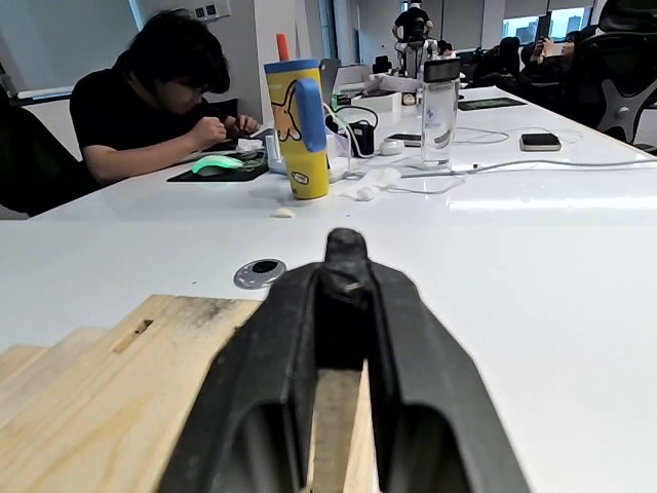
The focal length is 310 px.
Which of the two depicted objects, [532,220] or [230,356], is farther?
[532,220]

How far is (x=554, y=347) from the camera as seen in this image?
0.714 feet

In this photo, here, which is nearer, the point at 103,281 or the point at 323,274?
the point at 323,274

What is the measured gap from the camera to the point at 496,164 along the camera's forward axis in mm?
573

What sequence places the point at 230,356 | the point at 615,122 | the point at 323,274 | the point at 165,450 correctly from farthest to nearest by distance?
the point at 615,122 → the point at 165,450 → the point at 323,274 → the point at 230,356

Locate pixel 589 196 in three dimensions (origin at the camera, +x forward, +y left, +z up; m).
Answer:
(0.429, -0.356, 0.091)

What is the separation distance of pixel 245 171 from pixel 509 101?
1142 mm

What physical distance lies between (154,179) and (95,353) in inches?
24.50

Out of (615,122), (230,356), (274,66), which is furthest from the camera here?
(615,122)

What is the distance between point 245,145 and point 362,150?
36.4 centimetres

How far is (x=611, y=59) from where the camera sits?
1.145 metres

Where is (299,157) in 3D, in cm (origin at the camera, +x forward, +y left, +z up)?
(49.3, 5.2, 16.7)

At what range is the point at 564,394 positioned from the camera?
7.40 inches

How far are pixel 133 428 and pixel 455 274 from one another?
0.893 feet

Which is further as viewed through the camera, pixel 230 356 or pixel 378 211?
pixel 378 211

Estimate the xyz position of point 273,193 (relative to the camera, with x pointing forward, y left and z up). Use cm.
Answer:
(56.0, 10.5, 12.5)

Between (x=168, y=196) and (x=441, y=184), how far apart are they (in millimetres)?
494

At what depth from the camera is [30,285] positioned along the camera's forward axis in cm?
34.5

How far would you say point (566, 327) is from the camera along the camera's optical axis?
234mm

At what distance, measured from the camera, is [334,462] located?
0.095m

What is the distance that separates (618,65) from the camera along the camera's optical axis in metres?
1.145

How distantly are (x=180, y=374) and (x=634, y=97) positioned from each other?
69.64 inches

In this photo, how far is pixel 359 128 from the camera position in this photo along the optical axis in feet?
2.402
